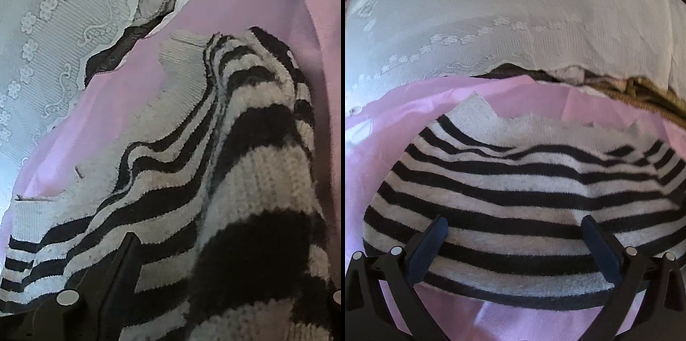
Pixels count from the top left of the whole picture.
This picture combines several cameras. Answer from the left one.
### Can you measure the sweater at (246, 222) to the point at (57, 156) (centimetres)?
45.7

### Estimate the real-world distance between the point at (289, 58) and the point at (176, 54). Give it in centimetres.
9.4

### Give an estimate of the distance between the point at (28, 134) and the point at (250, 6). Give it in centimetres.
70.9

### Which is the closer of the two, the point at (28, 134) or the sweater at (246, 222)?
sweater at (246, 222)

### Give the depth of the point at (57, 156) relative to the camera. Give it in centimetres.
47.6

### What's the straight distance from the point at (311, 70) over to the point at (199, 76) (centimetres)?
7.8

